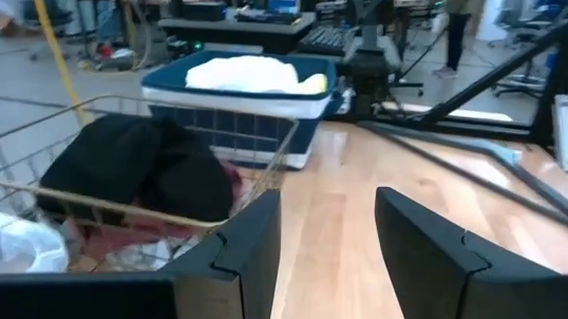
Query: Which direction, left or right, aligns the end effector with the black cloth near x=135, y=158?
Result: My answer: left.
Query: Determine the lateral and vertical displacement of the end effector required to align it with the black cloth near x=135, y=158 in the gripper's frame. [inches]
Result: Move 6.1 inches left and 2.6 inches down.
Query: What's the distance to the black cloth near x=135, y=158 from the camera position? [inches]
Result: Around 12.1 inches.
